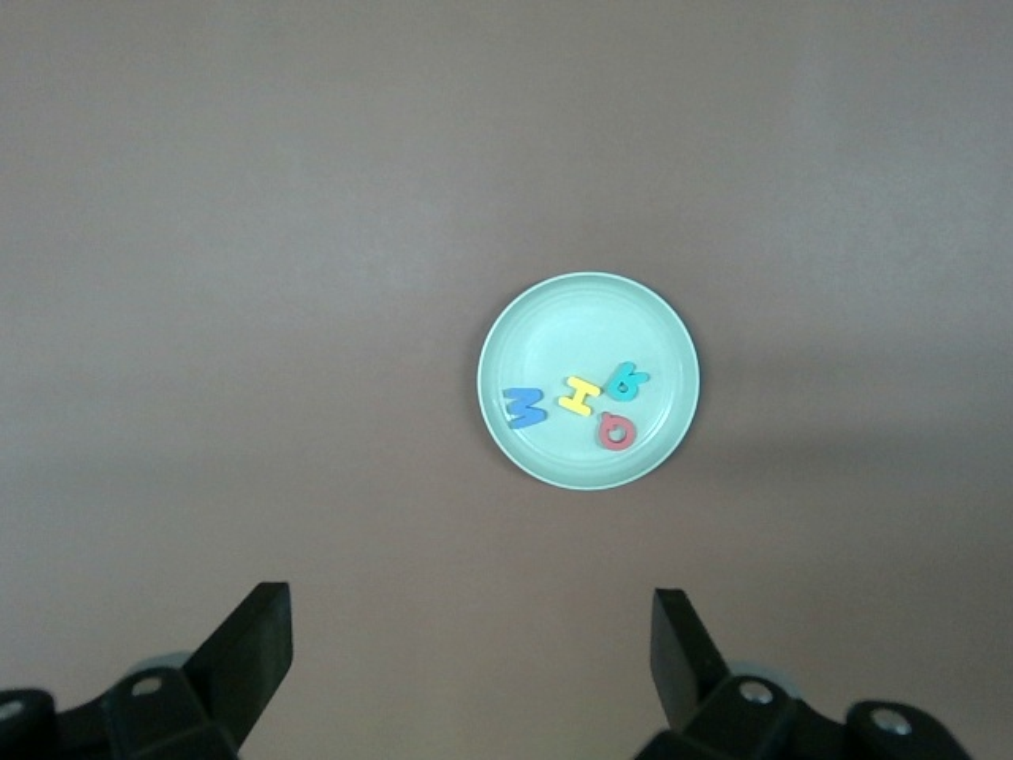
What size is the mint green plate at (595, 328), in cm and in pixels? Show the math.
Real span ≈ 19.9 cm
Opposite edges: (478, 380), (698, 380)
Span in the image = 698 - 478 = 220 px
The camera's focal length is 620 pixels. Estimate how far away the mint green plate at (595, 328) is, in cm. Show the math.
Depth = focal length * real span / span in the image = 620 * 19.9 / 220 = 56.1 cm
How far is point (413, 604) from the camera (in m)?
0.624
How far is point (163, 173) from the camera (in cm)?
58.0
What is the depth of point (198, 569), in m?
0.636
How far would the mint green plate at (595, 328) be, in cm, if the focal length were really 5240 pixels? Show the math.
Depth = focal length * real span / span in the image = 5240 * 19.9 / 220 = 474.0 cm
